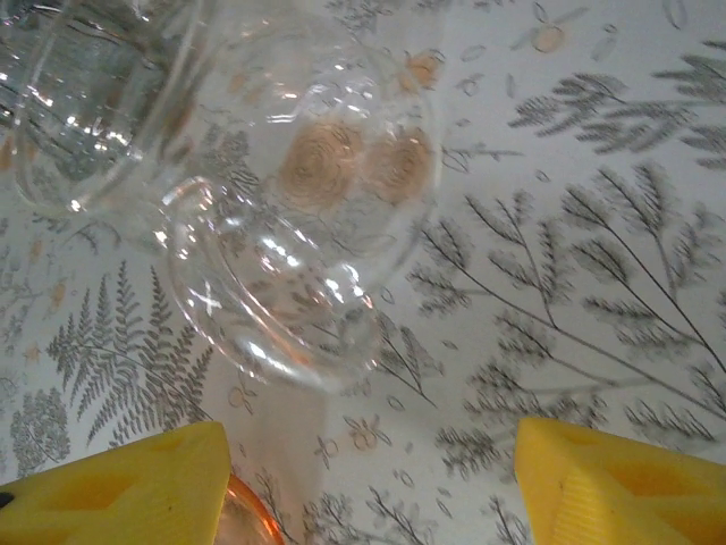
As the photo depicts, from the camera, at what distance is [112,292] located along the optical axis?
253mm

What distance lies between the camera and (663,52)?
127 millimetres

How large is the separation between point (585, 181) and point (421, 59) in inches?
3.23

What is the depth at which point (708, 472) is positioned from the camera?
66mm

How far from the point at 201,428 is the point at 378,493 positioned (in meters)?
0.081

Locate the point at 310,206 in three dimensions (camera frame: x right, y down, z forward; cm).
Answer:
(-2.4, -2.8, 18.6)

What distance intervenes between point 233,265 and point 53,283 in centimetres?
17.4

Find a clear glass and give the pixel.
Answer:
(294, 260)

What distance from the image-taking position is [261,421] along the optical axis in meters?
0.176

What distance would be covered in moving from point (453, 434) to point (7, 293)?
35.4 centimetres

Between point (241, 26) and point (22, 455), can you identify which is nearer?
point (241, 26)

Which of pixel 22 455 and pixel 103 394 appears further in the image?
pixel 22 455

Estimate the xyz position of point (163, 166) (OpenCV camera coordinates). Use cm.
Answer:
(-11.4, -6.0, 24.9)

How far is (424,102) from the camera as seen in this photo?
167mm

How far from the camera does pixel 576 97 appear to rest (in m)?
0.137

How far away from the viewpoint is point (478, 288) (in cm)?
14.2

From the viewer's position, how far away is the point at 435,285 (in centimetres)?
15.0

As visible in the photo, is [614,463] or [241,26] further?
[241,26]
